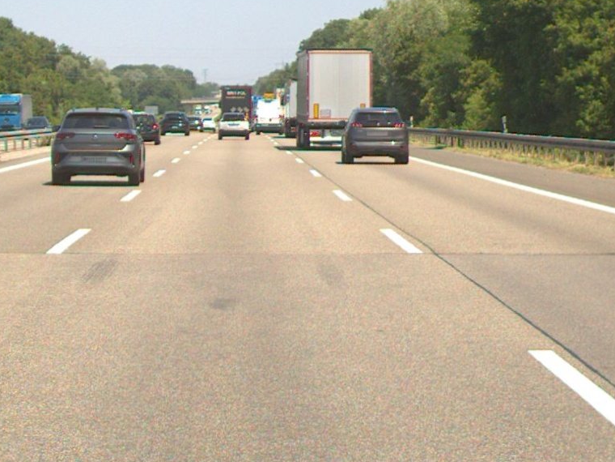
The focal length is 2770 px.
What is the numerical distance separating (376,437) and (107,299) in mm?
8783

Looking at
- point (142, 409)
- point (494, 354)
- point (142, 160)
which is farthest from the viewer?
point (142, 160)

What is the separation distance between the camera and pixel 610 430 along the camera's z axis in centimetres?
1275

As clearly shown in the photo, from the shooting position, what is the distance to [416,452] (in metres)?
11.9

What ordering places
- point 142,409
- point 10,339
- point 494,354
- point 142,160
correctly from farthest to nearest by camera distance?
1. point 142,160
2. point 10,339
3. point 494,354
4. point 142,409

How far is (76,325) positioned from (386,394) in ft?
15.1

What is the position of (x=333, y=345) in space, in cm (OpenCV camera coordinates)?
(16, 70, 1703)

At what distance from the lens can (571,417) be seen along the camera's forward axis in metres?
13.2

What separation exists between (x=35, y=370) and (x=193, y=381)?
3.42 ft

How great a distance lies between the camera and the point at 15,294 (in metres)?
21.1

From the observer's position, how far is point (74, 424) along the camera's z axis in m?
12.9

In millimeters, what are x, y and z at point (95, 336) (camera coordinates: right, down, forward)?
(-1358, 667, 17731)

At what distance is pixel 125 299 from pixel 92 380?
6132 millimetres

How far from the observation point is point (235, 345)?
55.7ft

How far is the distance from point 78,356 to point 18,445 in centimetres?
421

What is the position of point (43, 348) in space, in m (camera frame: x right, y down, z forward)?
(-1.61, 0.71, 16.92)

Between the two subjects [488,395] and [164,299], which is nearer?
[488,395]

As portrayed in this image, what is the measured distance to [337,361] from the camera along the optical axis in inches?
634

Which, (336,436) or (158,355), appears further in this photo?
(158,355)

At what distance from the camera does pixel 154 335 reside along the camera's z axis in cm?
1772

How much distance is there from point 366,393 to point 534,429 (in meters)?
1.72

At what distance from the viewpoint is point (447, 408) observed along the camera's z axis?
13650mm

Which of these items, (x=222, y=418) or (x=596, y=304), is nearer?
(x=222, y=418)
